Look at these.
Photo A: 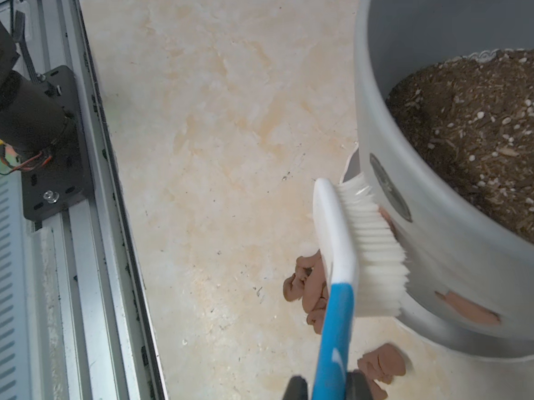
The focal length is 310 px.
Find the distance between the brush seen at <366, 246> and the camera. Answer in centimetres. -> roughly 11.2 cm
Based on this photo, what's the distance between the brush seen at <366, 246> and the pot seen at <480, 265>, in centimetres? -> roughly 4.0 cm
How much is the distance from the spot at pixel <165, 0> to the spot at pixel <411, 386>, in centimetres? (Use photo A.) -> roughly 53.1 cm
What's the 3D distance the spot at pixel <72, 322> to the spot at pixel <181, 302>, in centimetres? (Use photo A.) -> roughly 10.5 cm
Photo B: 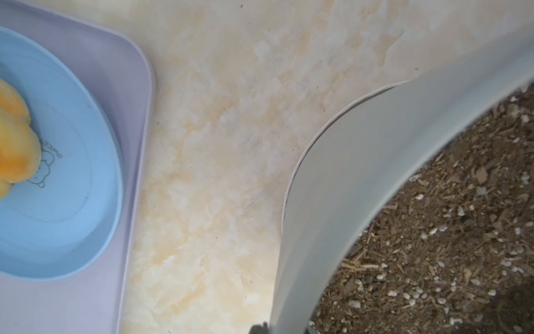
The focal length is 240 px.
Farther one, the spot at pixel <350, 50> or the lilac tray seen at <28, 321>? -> the lilac tray seen at <28, 321>
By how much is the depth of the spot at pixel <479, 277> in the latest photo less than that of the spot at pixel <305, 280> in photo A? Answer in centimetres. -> 12.6 cm
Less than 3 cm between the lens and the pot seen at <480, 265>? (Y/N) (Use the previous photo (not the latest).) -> N
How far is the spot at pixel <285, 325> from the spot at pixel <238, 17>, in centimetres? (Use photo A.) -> roughly 36.0 cm
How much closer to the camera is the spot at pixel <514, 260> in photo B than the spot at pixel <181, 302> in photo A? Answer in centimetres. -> 16.2 cm
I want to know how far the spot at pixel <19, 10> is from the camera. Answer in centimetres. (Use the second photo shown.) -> roughly 20.5 cm
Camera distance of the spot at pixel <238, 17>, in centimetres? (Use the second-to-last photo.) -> roughly 41.3 cm
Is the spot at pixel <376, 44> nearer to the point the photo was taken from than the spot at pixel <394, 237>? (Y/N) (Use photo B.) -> N
